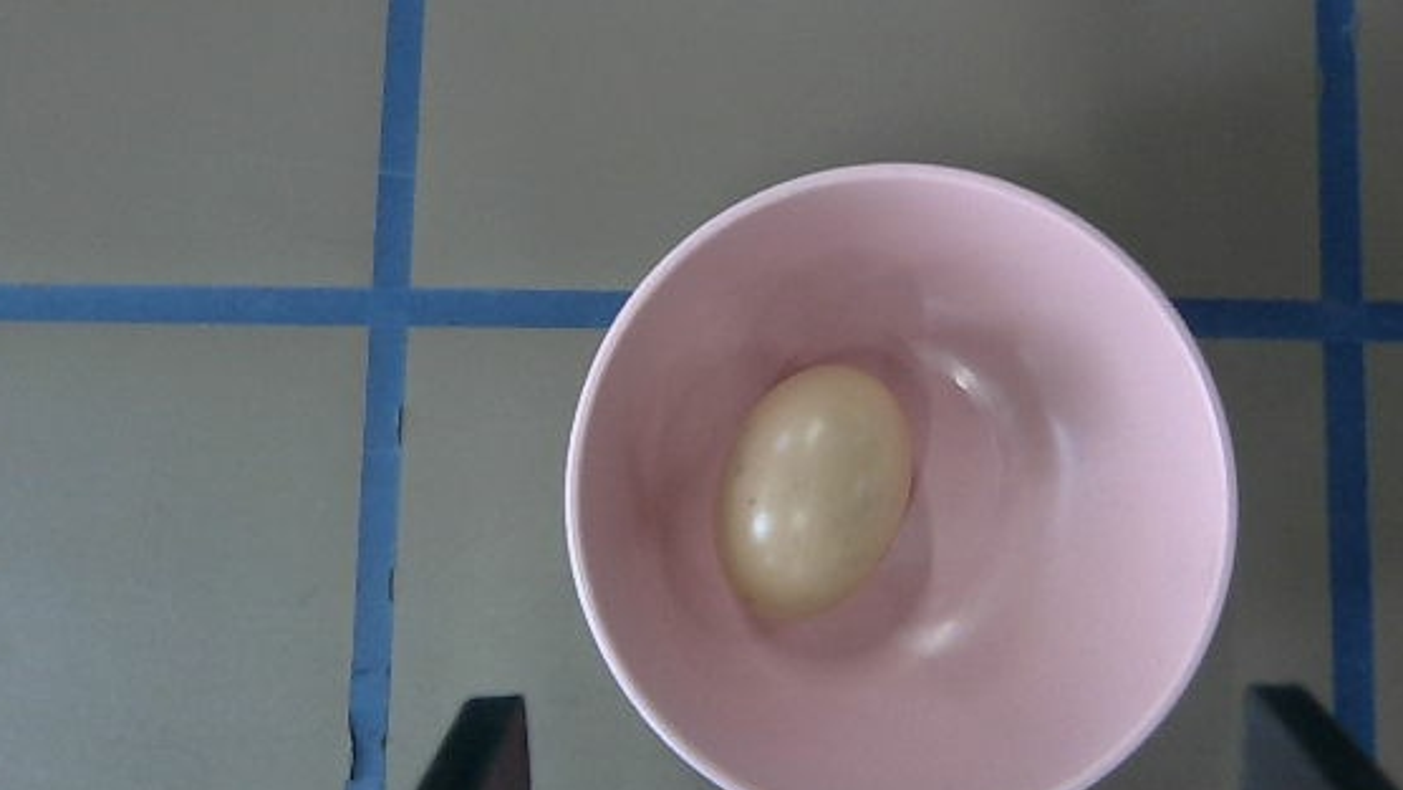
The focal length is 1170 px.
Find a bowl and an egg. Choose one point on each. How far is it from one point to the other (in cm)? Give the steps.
Bowl: at (1033, 624), depth ≈ 26.7 cm
Egg: at (818, 465), depth ≈ 27.1 cm
Difference in the image plane ≈ 6.1 cm
Depth difference = 27.1 - 26.7 = 0.4 cm
Total distance = sqrt(difference in the image plane^2 + depth difference^2) = sqrt(6.1^2 + 0.4^2) = 6.1 cm
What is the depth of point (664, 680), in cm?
24.0
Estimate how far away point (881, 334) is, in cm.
28.2
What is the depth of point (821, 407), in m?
0.276
